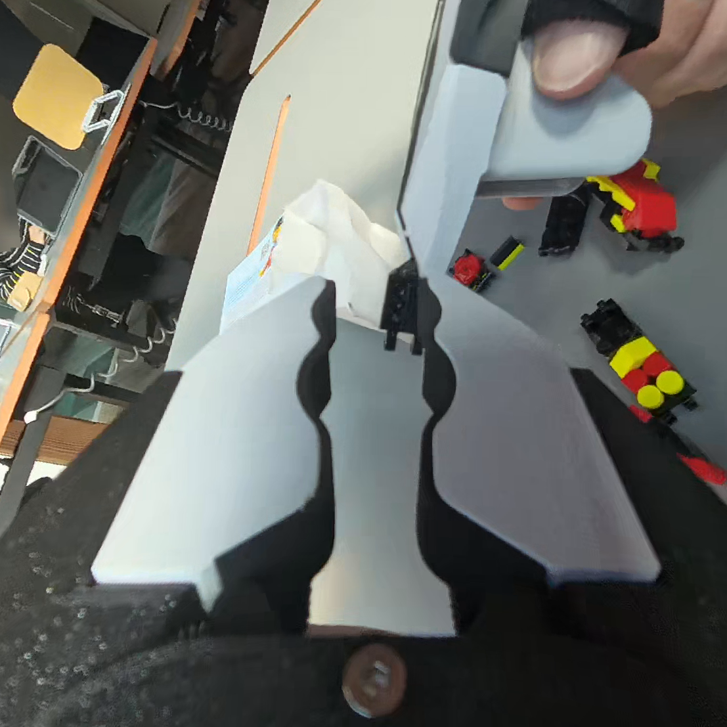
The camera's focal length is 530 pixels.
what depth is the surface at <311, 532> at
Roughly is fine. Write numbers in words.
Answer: Seven centimetres
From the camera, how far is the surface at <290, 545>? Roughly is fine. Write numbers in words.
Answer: Seven centimetres
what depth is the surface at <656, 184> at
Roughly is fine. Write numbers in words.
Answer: Twenty centimetres
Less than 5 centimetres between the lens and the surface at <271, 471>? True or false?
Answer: False
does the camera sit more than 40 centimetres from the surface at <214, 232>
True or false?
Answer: True
